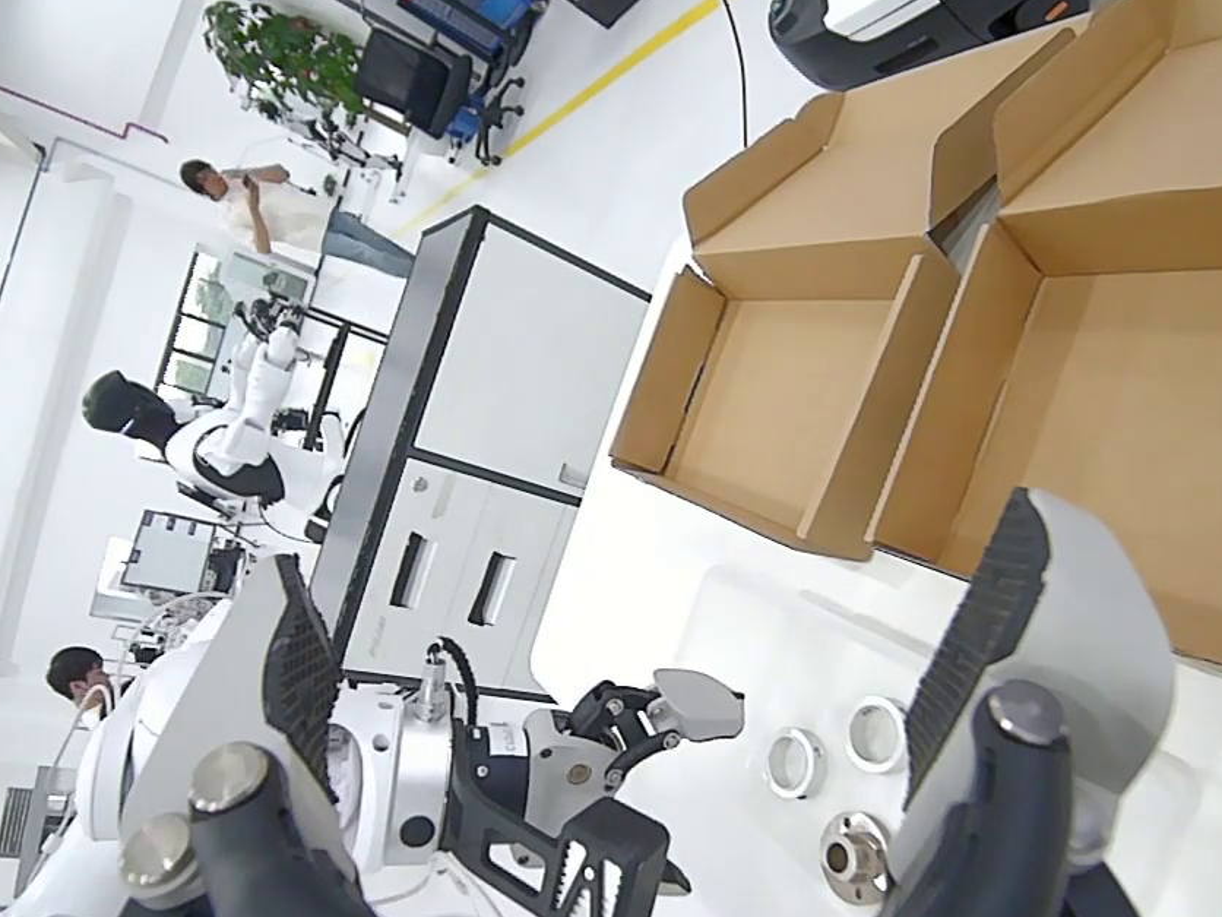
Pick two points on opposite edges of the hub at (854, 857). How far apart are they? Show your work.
Actual span ≈ 5.7 cm
Opposite edges: (852, 905), (857, 810)
Span in the image = sqrt((857 - 852)^2 + (905 - 810)^2) = 95 px
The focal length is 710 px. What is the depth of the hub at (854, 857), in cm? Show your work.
Depth = focal length * actual span / span in the image = 710 * 5.7 / 95 = 42.6 cm
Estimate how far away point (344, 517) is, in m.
1.16
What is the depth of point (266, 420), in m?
1.87
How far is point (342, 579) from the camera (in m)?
1.06
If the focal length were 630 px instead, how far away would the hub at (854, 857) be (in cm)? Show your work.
Depth = focal length * actual span / span in the image = 630 * 5.7 / 95 = 37.8 cm
